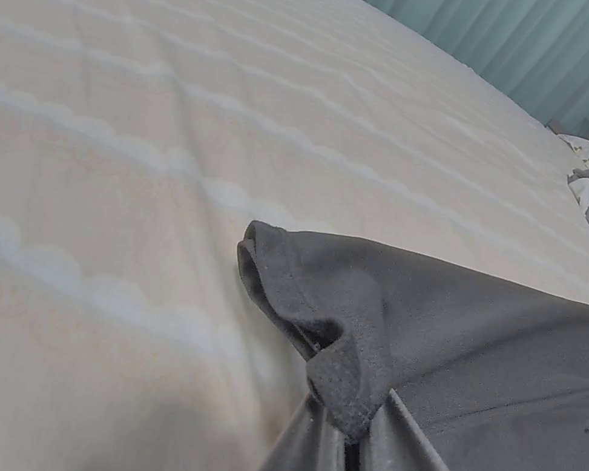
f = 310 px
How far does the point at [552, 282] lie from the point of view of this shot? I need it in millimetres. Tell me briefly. About 247 mm from the camera.
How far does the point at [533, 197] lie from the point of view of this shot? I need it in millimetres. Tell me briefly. About 368 mm from the camera.
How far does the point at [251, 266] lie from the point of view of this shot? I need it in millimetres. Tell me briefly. About 134 mm from the camera.
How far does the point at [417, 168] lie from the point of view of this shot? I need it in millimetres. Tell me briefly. About 268 mm from the camera.
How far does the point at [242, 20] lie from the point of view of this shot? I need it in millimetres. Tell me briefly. About 341 mm from the camera.
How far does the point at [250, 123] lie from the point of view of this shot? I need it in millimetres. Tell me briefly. About 211 mm from the camera.
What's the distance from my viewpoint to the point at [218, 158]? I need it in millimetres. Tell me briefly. Roughly 178 mm from the viewpoint.
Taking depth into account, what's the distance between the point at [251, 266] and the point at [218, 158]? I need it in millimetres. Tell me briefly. About 76 mm apart.
